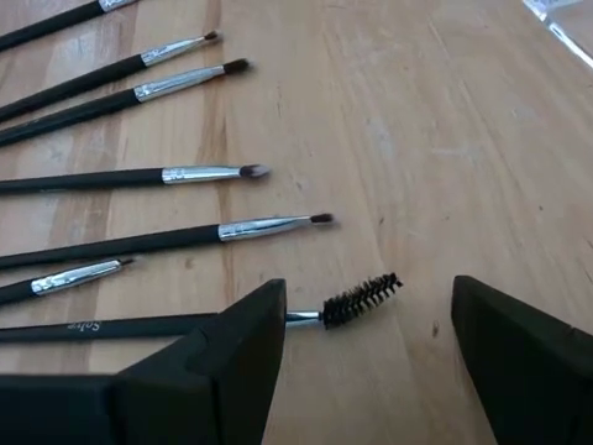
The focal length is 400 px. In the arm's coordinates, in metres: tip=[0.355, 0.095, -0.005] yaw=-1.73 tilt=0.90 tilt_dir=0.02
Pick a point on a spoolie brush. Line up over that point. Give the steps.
Spoolie brush: at (361, 298)
Where the gripper would land: (367, 293)
Gap right in the image ≈ -0.002 m
Gap up in the image ≈ -0.001 m
Image right, in the arm's axes = (cos(yaw), sin(yaw)) = (cos(-1.73), sin(-1.73)) = (-0.159, -0.987)
Image up, in the arm's axes = (-sin(yaw), cos(yaw)) = (0.987, -0.159)
Move = gap right × image right + gap up × image up = -0.002 × (-0.159, -0.987) + (-0.001) × (0.987, -0.159) = (-0.001, 0.002) m
Goal = tip + move = (0.355, 0.095) + (-0.001, 0.002) = (0.354, 0.097) m
Distance to move = √((-0.001)² + 0.002²) = 0.002 m
Lined up before moving (within 0.02 m)? 0.002 < 0.02, so yes
